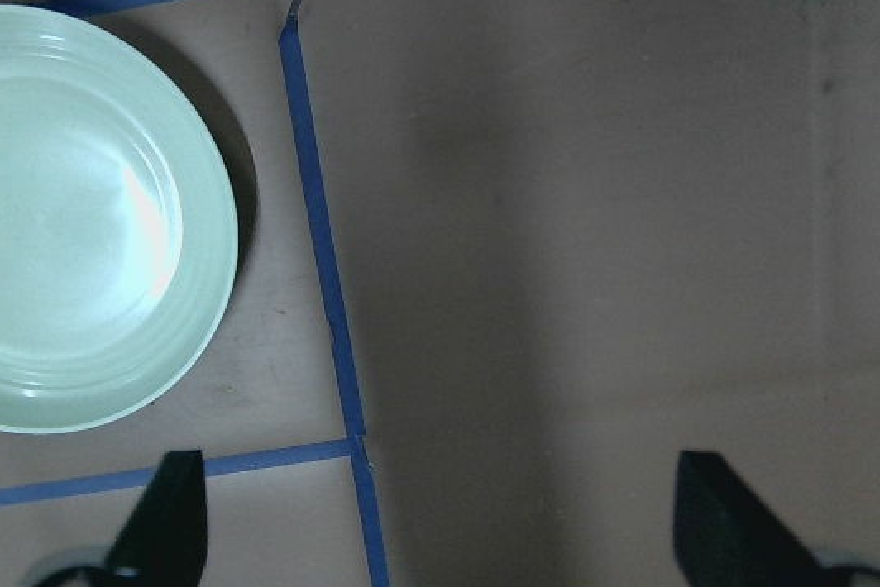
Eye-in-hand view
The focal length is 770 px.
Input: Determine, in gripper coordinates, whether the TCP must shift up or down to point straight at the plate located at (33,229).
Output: up
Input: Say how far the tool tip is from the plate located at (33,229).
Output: 10.7 inches
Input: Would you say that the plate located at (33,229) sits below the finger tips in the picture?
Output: no
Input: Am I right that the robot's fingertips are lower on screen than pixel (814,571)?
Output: no
